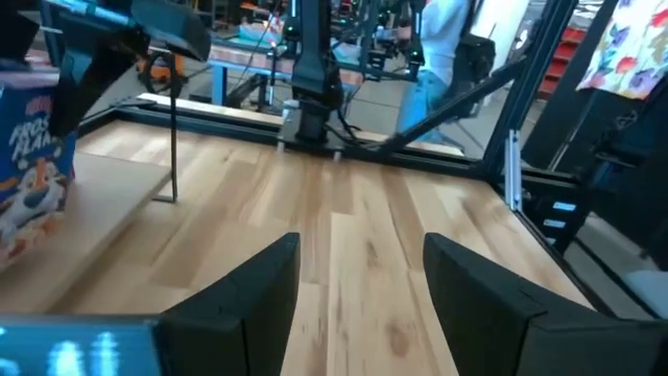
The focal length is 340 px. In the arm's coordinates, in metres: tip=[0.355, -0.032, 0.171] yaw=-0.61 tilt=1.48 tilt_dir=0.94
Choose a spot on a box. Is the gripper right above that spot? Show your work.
Box: pixel (36, 155)
Where the gripper would land: below the picture
Offset right in the picture: about -0.204 m
Offset up in the picture: about 0.119 m
Picture right, in the arm's axes = (cos(yaw), sin(yaw)) = (cos(-0.61), sin(-0.61)) = (0.820, -0.573)
Picture up, in the arm's axes = (-sin(yaw), cos(yaw)) = (0.573, 0.820)
Move = offset right * picture right + offset up * picture up = -0.204 * (0.820, -0.573) + 0.119 * (0.573, 0.820) = (-0.099, 0.214) m
New position = tip + move = (0.355, -0.032) + (-0.099, 0.214) = (0.256, 0.182) m
Distance to move = sqrt((-0.099)^2 + 0.214^2) = 0.236 m
Lined up (within 0.02 m)? 0.236 >= 0.02, so no
